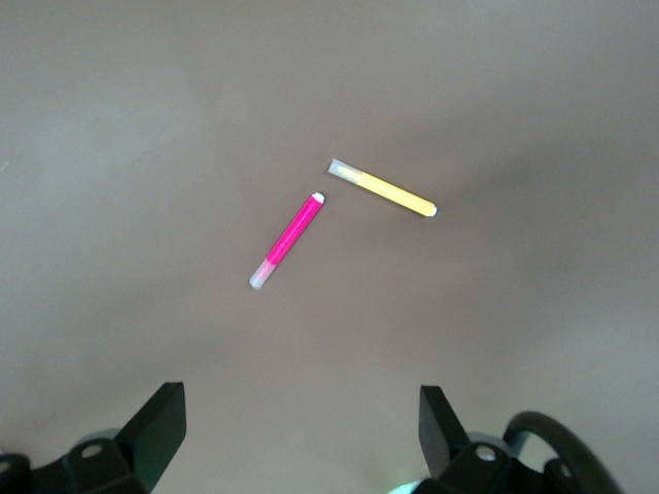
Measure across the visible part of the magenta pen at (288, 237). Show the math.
Real size ~ 13.9 cm
Endpoints: (252, 287), (321, 193)
Size in pixels = sqrt((321 - 252)**2 + (287 - 193)**2) = 117 px
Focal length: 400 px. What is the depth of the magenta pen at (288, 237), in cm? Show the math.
Depth = focal length * real size / size in pixels = 400 * 13.9 / 117 = 47.5 cm
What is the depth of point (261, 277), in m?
0.473
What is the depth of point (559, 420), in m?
0.585
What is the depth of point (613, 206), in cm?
48.3
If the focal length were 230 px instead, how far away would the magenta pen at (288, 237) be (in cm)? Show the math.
Depth = focal length * real size / size in pixels = 230 * 13.9 / 117 = 27.3 cm
